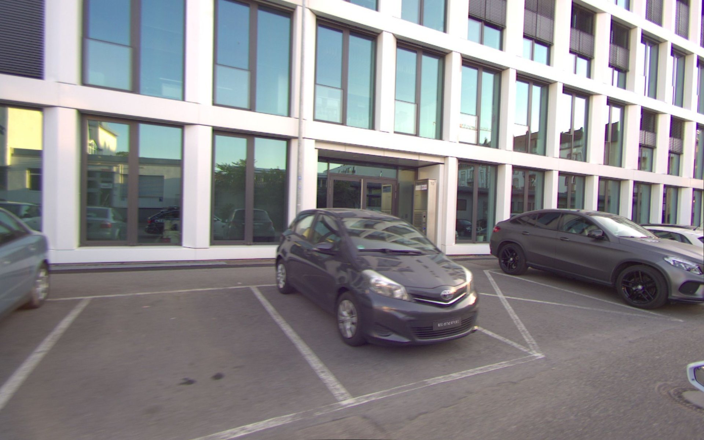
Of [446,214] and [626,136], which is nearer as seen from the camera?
[446,214]

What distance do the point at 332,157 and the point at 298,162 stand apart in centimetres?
230

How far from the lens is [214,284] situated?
6.62m

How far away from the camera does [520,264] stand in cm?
897

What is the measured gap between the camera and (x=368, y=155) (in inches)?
460

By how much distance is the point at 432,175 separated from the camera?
12.5 metres

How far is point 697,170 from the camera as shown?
2088 centimetres

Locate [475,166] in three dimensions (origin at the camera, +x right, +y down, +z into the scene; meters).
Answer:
(4.44, -1.99, 13.33)

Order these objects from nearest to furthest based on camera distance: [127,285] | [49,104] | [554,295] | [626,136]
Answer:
[127,285] < [554,295] < [49,104] < [626,136]

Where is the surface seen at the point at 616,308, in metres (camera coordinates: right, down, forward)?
(4.62, 1.46, 6.38)

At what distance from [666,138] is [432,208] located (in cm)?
1580

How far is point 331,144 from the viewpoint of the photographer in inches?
417

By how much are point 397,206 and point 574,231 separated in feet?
24.2

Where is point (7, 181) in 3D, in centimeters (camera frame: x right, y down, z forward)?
(-2457, -280, 2558)

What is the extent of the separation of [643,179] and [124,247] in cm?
2224

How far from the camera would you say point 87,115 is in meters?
8.10

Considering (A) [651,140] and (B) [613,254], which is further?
(A) [651,140]

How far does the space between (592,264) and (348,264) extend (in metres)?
5.80

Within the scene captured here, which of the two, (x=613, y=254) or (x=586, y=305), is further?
(x=613, y=254)

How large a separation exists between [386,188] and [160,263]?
26.7 ft

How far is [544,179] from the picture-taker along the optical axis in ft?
48.6

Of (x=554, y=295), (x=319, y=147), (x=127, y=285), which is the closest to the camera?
(x=127, y=285)

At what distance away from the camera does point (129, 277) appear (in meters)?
6.85
